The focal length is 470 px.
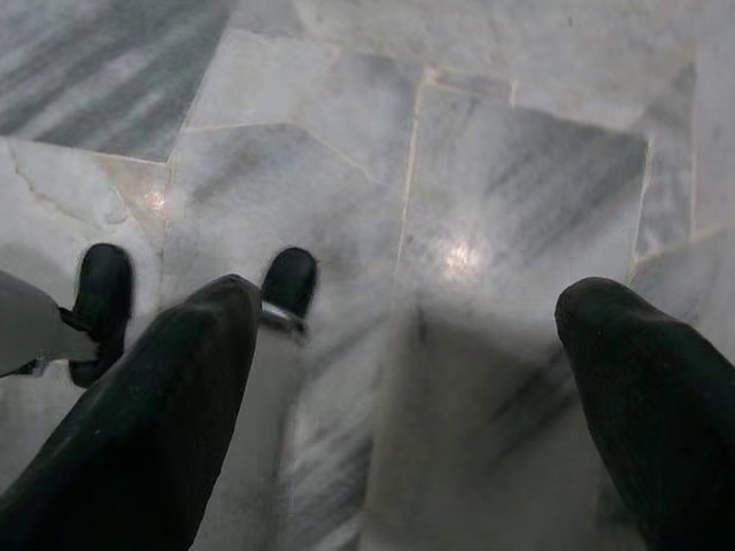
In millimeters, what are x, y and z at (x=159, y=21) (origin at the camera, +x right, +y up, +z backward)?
(-279, 338, -619)

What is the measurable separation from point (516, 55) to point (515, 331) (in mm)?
372

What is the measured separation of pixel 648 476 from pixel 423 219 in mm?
565

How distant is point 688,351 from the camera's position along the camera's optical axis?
0.222ft

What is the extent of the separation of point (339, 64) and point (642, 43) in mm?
410

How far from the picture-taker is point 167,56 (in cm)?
62.0

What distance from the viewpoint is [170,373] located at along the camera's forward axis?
0.063 m

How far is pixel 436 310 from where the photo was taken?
2.057ft

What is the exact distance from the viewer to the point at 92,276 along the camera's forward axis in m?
0.594

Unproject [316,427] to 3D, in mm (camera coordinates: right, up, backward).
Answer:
(-69, -213, -632)

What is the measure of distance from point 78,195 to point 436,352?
0.528 meters

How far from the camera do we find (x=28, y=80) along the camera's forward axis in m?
0.621

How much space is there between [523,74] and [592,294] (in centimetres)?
61.6

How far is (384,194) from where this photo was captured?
0.624 meters

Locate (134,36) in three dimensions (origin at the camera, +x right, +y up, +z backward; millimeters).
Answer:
(-312, 317, -619)

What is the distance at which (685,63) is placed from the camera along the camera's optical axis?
2.038 ft

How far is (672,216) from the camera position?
0.622 metres

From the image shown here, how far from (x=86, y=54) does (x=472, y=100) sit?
52.2 cm
